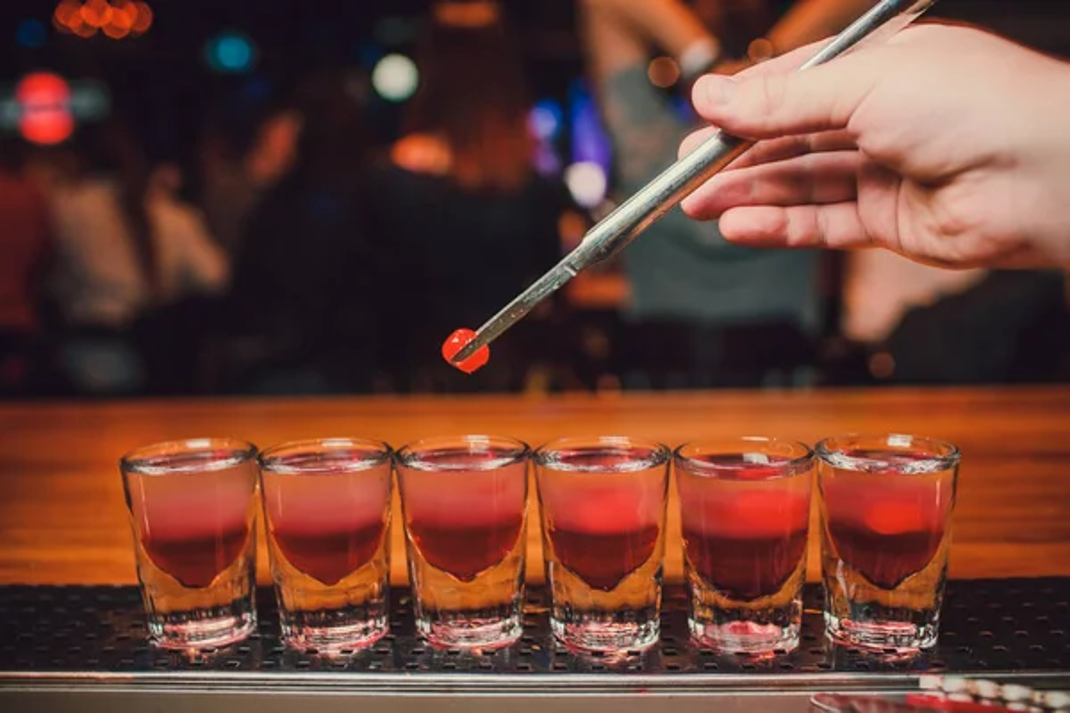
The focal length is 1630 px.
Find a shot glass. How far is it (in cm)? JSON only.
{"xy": [885, 537], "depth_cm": 54.9}
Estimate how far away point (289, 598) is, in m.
0.567
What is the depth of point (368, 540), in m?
0.565
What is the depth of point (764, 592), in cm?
55.1
